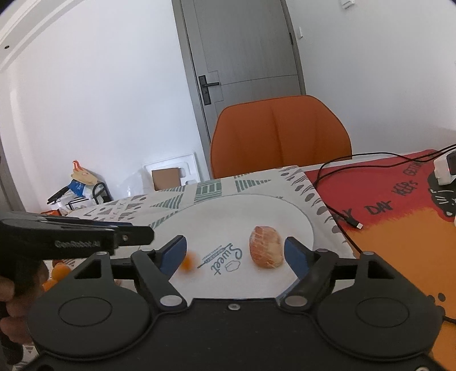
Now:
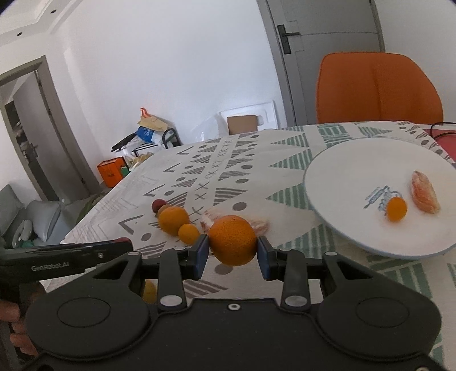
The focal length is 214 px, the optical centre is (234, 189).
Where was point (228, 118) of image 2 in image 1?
[153, 171]
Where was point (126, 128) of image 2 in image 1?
[60, 181]
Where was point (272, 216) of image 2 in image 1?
hidden
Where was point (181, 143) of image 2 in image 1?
[110, 197]
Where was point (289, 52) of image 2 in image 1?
[209, 103]
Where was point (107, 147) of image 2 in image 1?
[43, 199]
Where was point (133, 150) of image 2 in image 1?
[67, 203]
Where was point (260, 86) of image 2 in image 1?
[182, 139]
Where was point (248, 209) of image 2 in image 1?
hidden
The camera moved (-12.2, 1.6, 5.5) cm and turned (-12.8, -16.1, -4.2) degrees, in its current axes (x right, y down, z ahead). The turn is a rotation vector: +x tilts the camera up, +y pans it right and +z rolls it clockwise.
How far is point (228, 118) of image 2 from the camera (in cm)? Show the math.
Same point in image 1: (153, 171)
Lens distortion: too large to triangulate
Depth: about 167.4 cm
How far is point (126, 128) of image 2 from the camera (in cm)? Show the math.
Same point in image 1: (60, 181)
Lens distortion: too large to triangulate
Depth: about 201.5 cm
